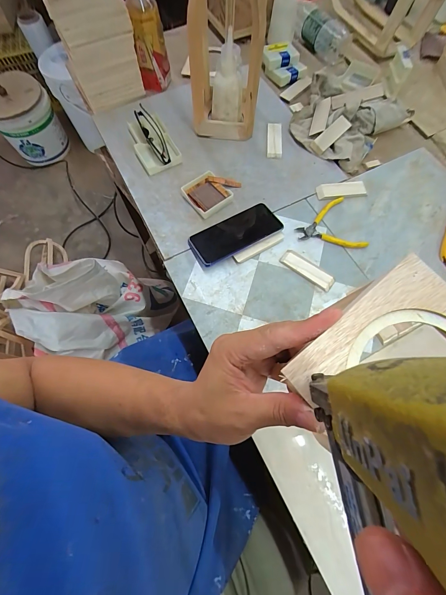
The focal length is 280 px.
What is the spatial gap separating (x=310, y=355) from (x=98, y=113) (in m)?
0.693

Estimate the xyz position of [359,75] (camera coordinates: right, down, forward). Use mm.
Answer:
(324, -527, 663)

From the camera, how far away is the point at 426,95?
64.5 cm

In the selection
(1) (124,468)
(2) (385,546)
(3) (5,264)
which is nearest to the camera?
(2) (385,546)

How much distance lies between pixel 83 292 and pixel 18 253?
71.3 centimetres

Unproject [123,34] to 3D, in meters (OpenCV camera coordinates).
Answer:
(-0.188, -0.496, 0.526)

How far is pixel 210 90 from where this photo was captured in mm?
609

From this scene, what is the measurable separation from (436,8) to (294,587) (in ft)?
3.919

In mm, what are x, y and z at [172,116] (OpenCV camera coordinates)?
(-110, -393, 605)

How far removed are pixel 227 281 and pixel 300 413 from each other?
12.75 inches

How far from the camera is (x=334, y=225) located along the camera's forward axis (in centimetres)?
52.9

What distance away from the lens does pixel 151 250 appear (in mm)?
995

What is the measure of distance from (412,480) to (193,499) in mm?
397

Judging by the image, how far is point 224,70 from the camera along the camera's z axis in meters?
0.521

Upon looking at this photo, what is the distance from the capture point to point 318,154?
0.575 m

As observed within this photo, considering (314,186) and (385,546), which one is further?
(314,186)

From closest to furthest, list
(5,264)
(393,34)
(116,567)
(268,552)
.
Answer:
1. (116,567)
2. (268,552)
3. (393,34)
4. (5,264)

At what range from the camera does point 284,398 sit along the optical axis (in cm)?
18.9

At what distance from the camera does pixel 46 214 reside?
1.394 metres

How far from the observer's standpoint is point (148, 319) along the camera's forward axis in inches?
36.96

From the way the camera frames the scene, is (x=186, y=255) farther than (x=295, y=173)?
No

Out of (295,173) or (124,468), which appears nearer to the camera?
(124,468)

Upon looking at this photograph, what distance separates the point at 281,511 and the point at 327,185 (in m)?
0.604
